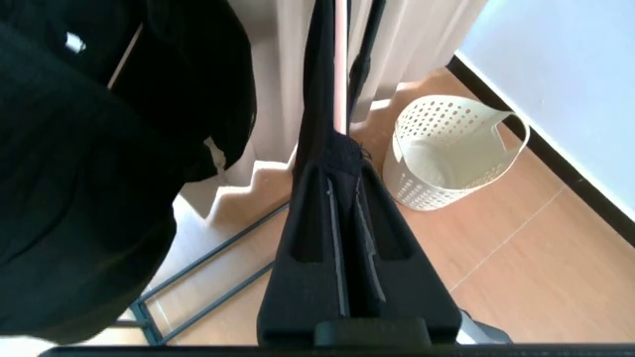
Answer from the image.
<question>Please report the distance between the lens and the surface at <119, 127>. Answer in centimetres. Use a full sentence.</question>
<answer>Relative to the camera, the surface at <119, 127> sits at a depth of 26.6 centimetres.</answer>
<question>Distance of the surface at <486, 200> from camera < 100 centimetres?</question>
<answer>no</answer>
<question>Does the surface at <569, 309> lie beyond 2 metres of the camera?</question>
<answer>no</answer>
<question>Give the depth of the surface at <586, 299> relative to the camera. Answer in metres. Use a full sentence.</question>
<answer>The depth of the surface at <586, 299> is 1.233 metres.</answer>
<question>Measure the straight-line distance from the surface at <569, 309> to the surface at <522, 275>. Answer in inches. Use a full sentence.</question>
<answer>The vector from the surface at <569, 309> to the surface at <522, 275> has a length of 7.8 inches.</answer>
